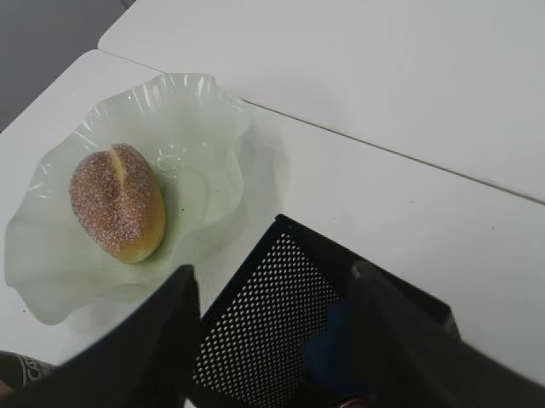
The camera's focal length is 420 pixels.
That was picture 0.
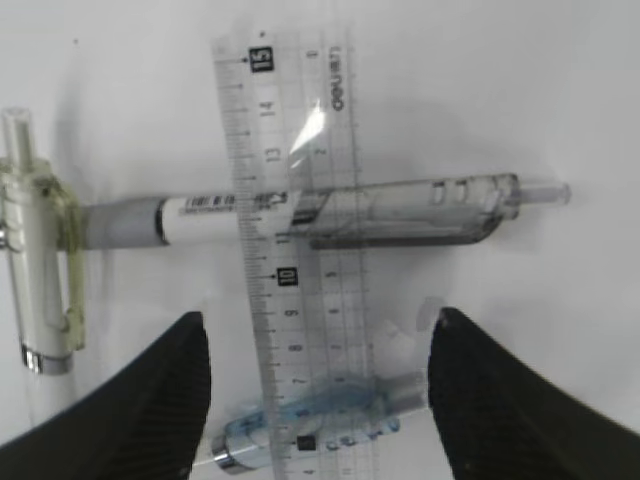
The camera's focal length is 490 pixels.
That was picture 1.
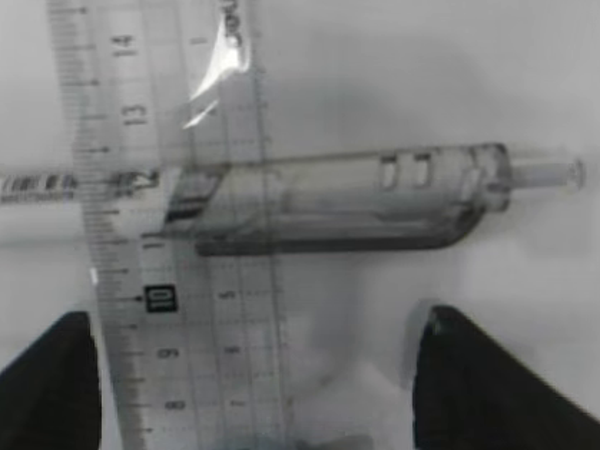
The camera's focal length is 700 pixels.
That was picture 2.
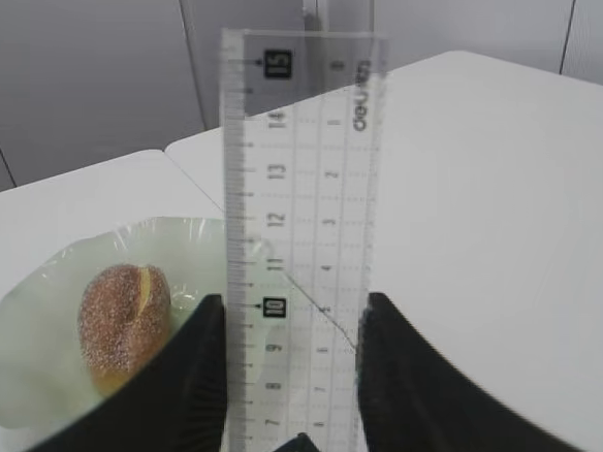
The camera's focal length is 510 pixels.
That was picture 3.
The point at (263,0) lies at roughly 1146 mm from the camera.
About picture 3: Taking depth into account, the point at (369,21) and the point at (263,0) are 254 mm apart.
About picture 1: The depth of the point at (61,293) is 120 mm.
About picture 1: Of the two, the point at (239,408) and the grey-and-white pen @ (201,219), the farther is the point at (239,408).
